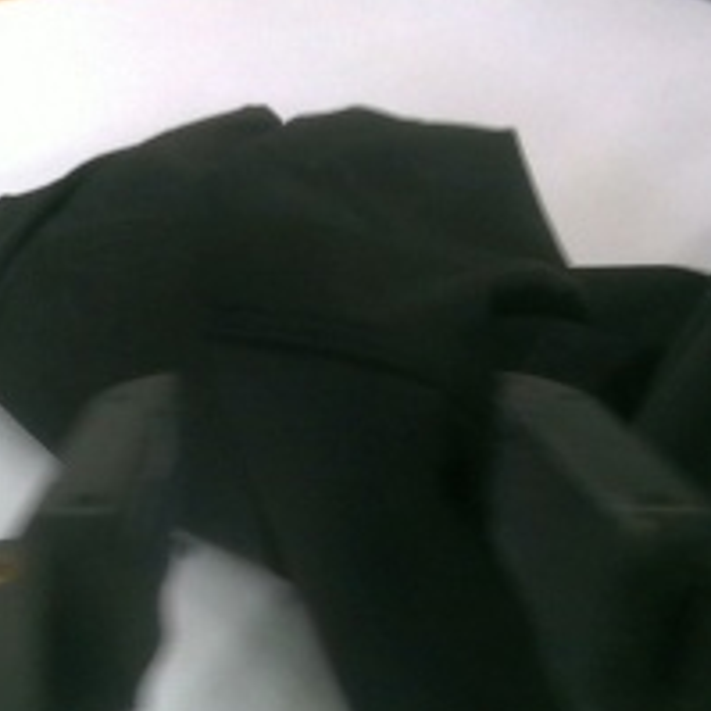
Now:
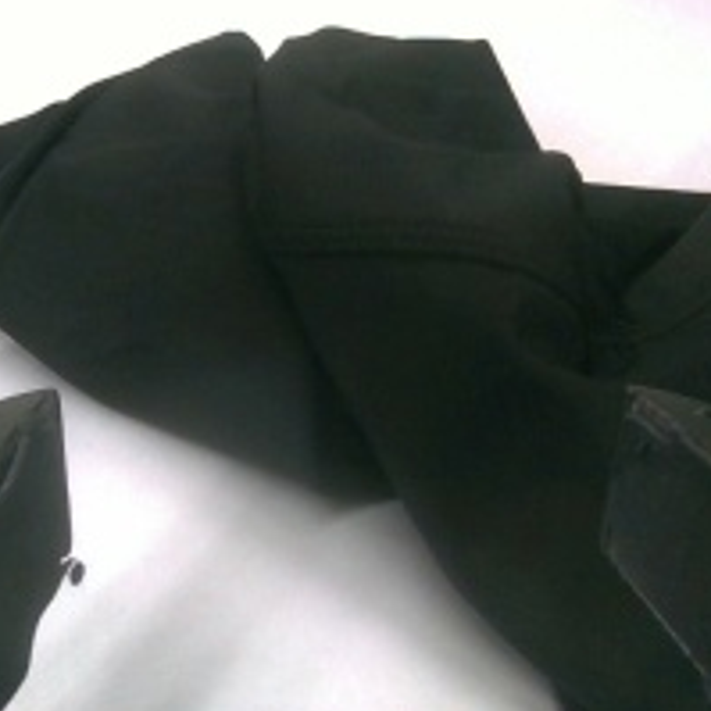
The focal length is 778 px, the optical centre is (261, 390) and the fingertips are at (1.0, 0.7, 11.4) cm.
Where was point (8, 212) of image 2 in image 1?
[2, 279]
